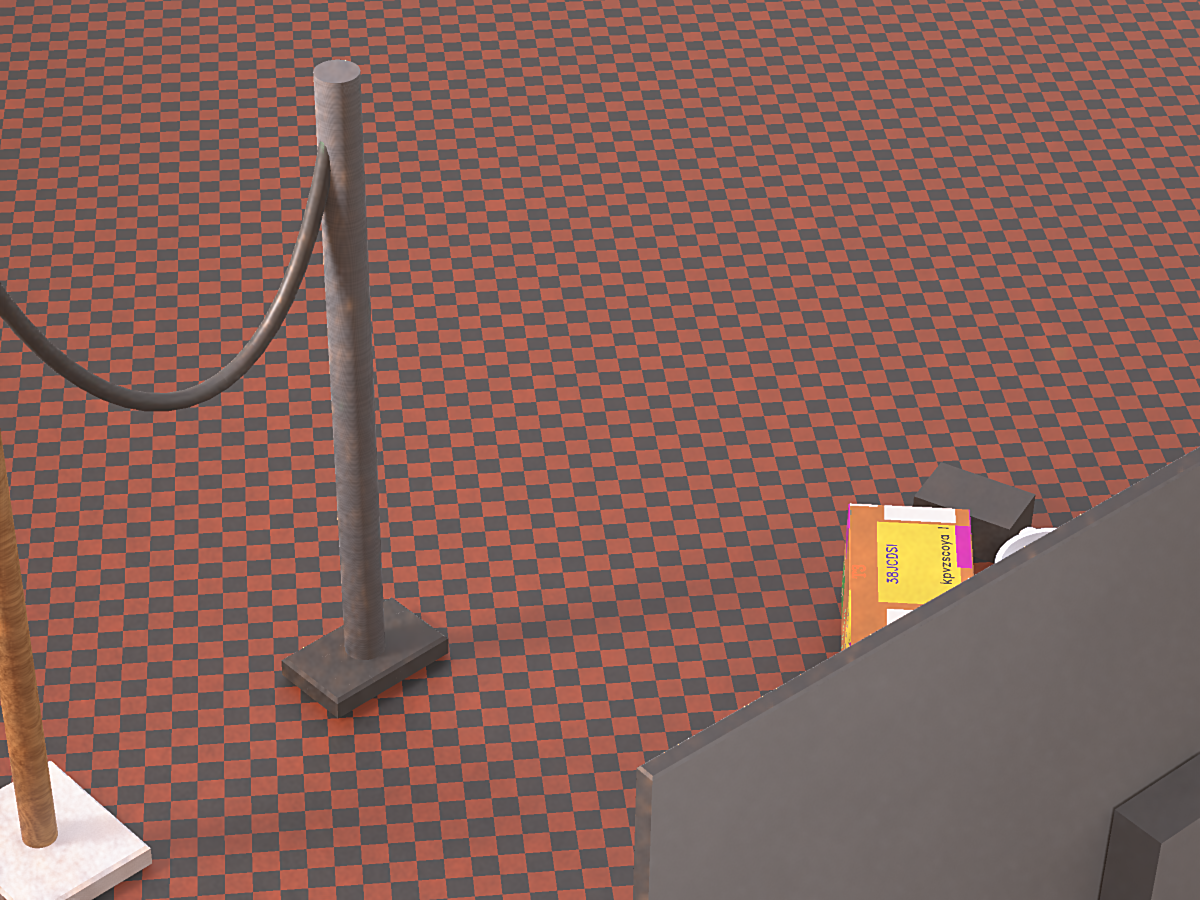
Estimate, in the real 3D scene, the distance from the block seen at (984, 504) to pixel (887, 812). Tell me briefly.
I get 0.70 metres.
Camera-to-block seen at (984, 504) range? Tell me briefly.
Roughly 1.73 metres.
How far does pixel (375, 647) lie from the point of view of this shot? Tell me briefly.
1.63 metres or so.
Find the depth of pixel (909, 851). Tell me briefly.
1.07 metres or so.
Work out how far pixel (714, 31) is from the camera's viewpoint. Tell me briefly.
Depth: 2.25 metres.
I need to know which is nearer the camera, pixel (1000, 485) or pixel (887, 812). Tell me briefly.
I'd say pixel (887, 812).
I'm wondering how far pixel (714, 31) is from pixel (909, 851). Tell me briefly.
Close to 1.27 metres.
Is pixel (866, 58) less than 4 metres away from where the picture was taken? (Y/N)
Y
